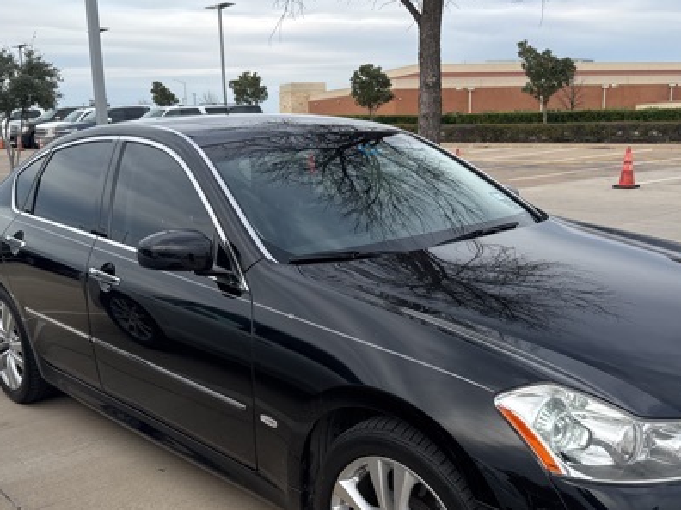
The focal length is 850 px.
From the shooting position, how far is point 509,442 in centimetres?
223

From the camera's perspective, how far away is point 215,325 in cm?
318

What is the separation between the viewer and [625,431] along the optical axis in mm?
2198

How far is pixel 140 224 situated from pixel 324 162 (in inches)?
34.1

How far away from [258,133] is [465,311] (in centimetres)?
169

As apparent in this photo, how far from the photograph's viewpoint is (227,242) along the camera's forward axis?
3251mm

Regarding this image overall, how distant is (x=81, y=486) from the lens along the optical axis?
3.87m

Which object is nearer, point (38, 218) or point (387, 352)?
point (387, 352)

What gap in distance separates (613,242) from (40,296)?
2.84m

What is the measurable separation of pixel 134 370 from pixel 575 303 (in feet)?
6.37

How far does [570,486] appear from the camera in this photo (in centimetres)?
213

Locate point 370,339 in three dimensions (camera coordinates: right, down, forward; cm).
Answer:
(9, 26, 262)

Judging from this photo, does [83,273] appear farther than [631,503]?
Yes

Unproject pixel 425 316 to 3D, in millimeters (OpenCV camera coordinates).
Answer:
(262, 191, 2609)

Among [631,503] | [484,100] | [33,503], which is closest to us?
[631,503]

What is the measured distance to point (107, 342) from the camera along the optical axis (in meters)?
3.87

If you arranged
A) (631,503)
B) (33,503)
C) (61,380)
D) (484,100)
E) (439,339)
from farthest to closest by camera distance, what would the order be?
(484,100)
(61,380)
(33,503)
(439,339)
(631,503)

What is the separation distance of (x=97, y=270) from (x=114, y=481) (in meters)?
0.98

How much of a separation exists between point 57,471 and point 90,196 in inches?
52.8

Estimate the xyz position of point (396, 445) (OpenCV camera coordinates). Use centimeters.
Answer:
(16, 55, 244)

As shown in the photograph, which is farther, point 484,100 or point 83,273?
point 484,100

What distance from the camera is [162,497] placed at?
3725 millimetres

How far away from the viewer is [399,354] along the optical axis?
8.28ft
